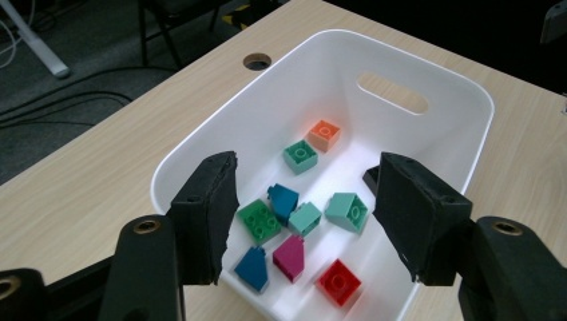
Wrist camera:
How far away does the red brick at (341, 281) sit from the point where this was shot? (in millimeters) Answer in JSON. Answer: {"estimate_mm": 282}
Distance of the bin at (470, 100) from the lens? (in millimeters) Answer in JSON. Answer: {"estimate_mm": 266}
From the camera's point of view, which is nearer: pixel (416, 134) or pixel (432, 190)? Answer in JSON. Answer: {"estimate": "pixel (432, 190)"}
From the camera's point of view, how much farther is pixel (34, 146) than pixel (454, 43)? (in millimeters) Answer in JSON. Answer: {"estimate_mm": 434}
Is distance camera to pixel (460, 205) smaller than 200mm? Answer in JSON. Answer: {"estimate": true}
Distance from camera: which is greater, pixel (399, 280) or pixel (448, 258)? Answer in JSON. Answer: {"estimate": "pixel (399, 280)"}
